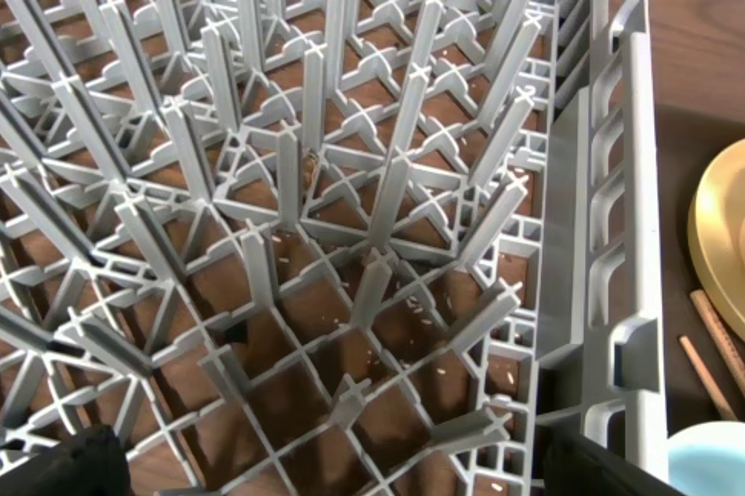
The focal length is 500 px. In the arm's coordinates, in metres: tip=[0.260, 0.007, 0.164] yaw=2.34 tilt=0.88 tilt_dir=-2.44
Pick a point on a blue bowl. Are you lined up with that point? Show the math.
Blue bowl: at (742, 469)
Spot straight below the gripper: (305, 483)
Gap right in the image ≈ 0.204 m
Gap up in the image ≈ 0.006 m
Image right, in the arm's axes = (cos(yaw), sin(yaw)) = (cos(2.34), sin(2.34)) = (-0.696, 0.718)
Image up, in the arm's axes = (-sin(yaw), cos(yaw)) = (-0.718, -0.696)
Move = gap right × image right + gap up × image up = 0.204 × (-0.696, 0.718) + 0.006 × (-0.718, -0.696) = (-0.146, 0.142) m
Target = tip + move = (0.260, 0.007) + (-0.146, 0.142) = (0.114, 0.149) m
Length of the move = √((-0.146)² + 0.142²) = 0.204 m
Lined up (within 0.02 m)? 0.204 ≥ 0.02, so no
